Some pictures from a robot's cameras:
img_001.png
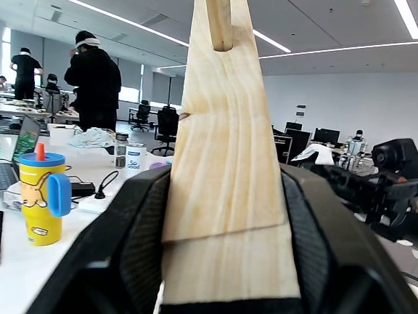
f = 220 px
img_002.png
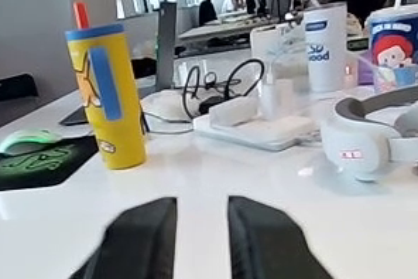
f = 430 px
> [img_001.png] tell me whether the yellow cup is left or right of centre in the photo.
Left.
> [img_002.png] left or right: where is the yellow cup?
Left.
